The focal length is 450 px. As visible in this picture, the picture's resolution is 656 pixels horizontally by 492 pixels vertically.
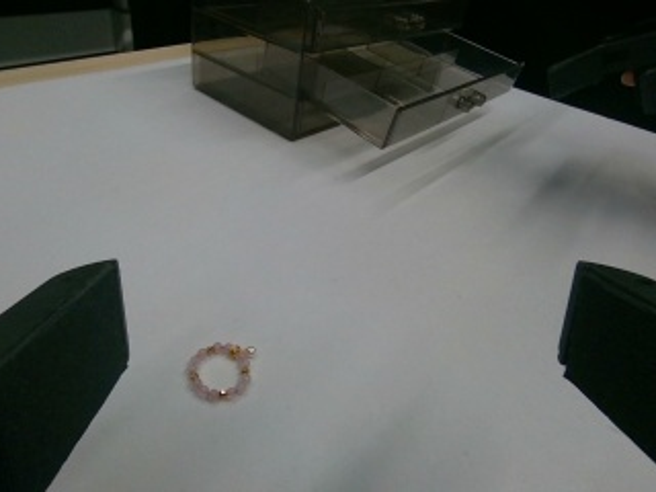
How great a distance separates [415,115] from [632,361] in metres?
0.268

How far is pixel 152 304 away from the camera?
0.209m

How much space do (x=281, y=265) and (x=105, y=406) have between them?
11.2cm

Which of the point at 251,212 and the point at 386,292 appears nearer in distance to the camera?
the point at 386,292

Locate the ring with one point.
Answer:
(220, 370)

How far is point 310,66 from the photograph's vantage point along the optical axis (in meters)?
0.330

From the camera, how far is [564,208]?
0.350 meters

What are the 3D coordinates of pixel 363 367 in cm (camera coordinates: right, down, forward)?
(1.6, 5.5, 20.3)

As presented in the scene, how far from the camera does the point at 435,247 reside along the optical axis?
0.284 m

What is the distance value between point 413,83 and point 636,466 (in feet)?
1.190

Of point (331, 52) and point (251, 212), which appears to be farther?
point (331, 52)

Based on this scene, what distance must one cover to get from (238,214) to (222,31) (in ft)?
0.592

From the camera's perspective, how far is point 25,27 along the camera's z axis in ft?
4.566

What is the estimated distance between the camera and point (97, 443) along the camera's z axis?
15.6cm

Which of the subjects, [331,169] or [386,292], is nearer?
[386,292]

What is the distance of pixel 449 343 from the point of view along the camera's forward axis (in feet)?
0.734

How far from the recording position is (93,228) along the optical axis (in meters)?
0.243

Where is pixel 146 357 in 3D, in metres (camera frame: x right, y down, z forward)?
(-0.078, 0.048, 0.187)
